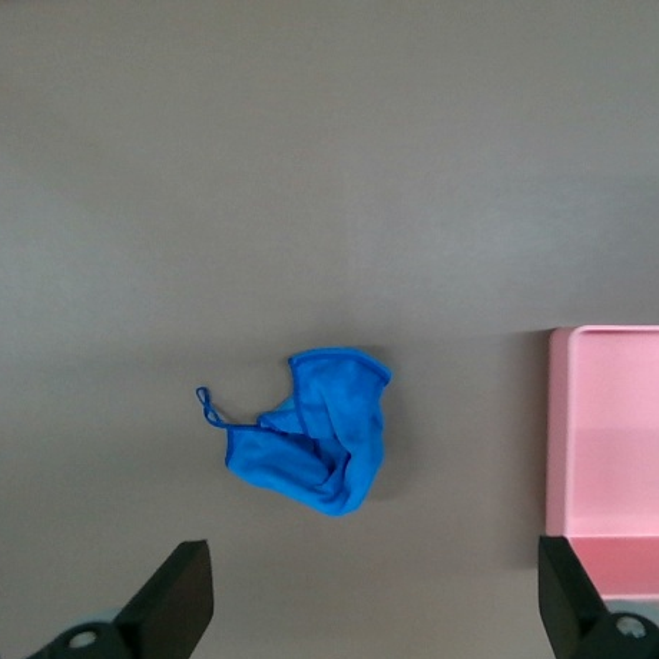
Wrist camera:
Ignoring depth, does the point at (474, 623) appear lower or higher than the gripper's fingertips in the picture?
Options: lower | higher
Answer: lower
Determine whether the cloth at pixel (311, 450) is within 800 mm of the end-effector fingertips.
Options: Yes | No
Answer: Yes
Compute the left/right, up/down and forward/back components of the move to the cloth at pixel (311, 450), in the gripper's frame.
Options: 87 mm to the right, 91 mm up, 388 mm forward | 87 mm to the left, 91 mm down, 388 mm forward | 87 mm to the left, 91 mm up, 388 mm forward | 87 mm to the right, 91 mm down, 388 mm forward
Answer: 87 mm to the left, 91 mm down, 388 mm forward
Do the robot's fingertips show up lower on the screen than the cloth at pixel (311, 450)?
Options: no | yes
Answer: yes
